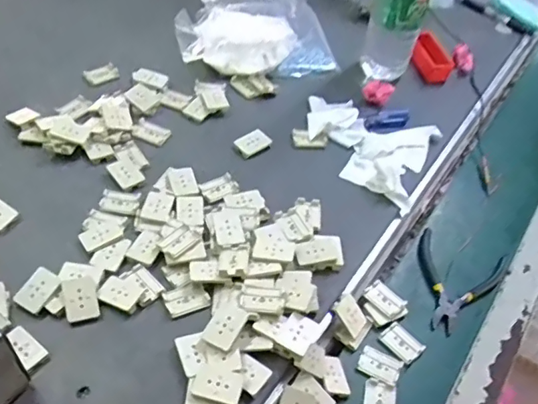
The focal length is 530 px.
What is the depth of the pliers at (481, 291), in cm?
55.3
